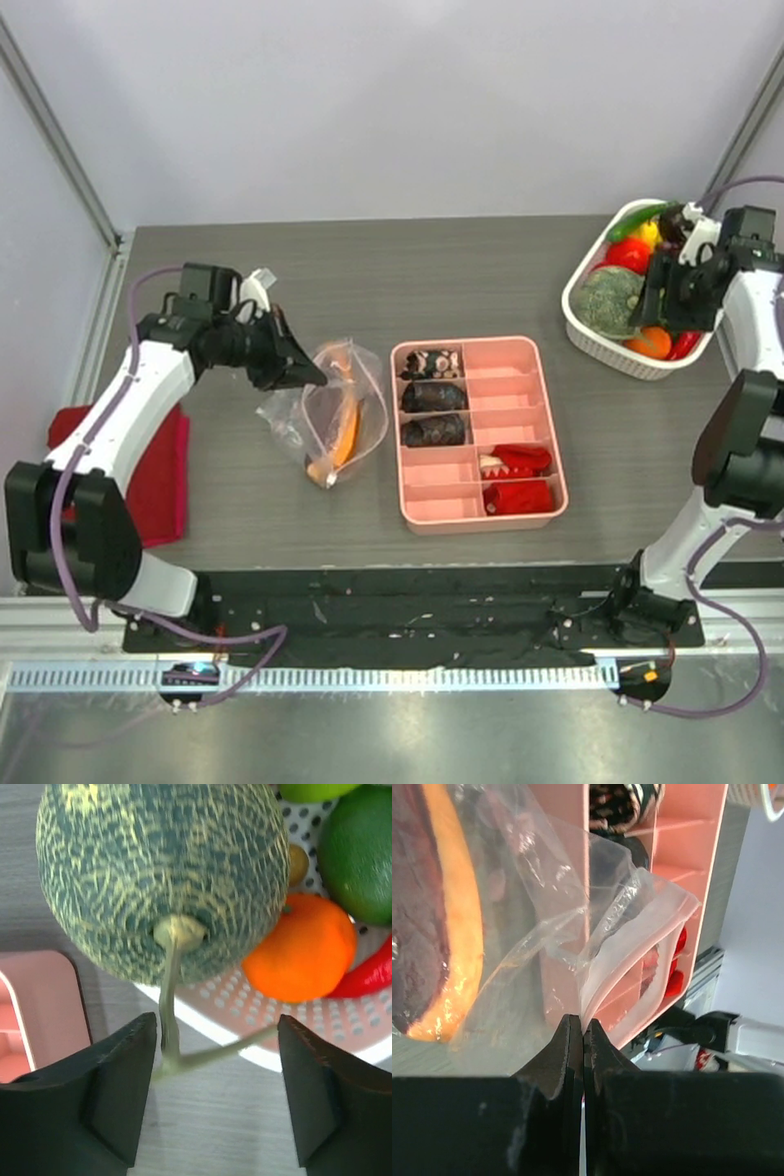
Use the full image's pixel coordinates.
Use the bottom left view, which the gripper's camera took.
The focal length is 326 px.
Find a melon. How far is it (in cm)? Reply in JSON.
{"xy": [163, 867], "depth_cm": 11.1}
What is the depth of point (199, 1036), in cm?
30.3
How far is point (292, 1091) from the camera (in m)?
0.117
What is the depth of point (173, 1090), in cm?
32.8
